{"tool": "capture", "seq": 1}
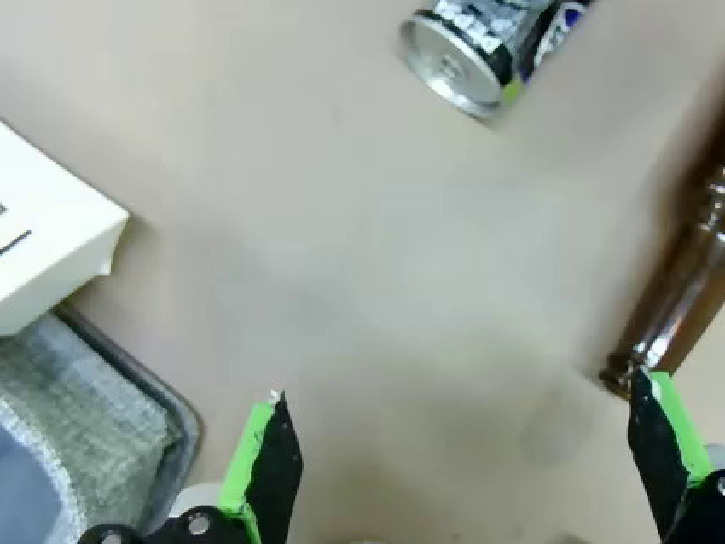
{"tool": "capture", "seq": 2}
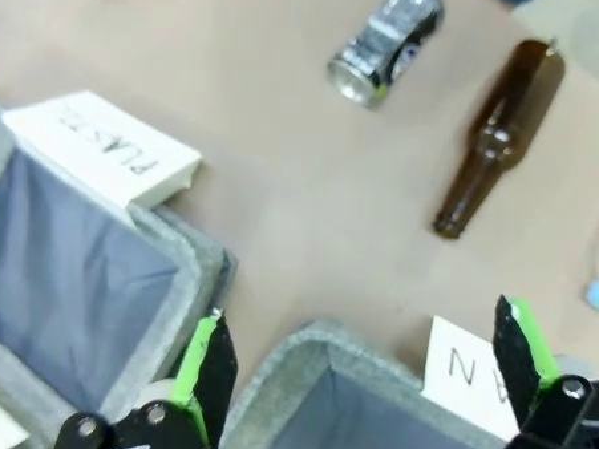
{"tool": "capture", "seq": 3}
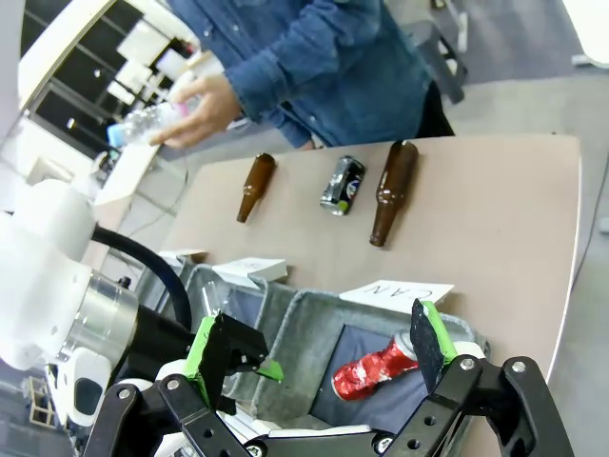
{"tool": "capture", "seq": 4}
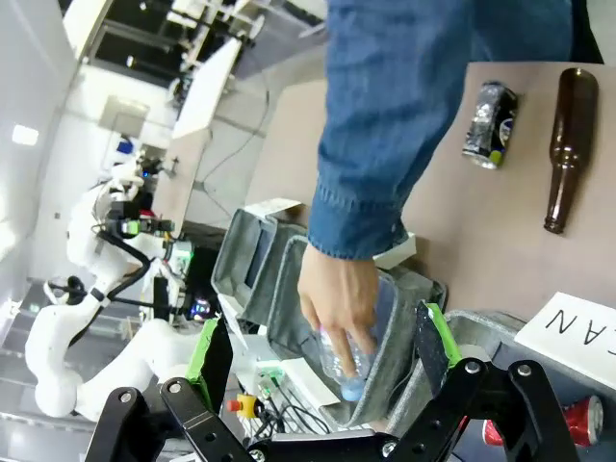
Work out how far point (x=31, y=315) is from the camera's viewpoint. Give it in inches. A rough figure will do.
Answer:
About 154 in from the camera.
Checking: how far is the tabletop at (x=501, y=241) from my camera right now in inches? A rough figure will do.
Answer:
Maybe 16 in.
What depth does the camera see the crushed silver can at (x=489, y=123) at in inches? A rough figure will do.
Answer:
Roughly 15 in.
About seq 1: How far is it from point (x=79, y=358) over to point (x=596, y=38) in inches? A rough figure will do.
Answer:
Just about 10 in.
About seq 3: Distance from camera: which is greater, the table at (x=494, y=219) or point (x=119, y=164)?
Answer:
That's point (x=119, y=164).
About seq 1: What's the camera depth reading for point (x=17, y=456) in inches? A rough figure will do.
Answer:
Somewhere near 10 in.
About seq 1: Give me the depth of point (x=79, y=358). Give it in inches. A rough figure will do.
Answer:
Maybe 8 in.
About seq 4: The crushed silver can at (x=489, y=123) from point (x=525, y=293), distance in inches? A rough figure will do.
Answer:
Straight line: 8 in.
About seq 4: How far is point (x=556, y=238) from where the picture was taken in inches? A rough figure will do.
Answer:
13 in or so.
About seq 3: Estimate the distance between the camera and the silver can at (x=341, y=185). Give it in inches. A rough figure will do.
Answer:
Estimated at 26 in.
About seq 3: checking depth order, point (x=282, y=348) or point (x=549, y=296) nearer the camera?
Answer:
Point (x=549, y=296) is in front.
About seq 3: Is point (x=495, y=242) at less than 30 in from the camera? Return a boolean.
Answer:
true
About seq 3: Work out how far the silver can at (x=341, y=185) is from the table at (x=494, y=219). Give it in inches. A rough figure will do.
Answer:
Just about 12 in.
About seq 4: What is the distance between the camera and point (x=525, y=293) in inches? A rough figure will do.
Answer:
Roughly 14 in from the viewpoint.
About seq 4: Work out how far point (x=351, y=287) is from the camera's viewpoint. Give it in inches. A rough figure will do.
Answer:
Roughly 14 in from the viewpoint.
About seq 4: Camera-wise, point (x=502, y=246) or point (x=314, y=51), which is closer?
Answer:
Point (x=502, y=246) is the nearer one.
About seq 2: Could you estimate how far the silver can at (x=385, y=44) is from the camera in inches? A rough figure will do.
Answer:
The camera is 15 in from the silver can at (x=385, y=44).
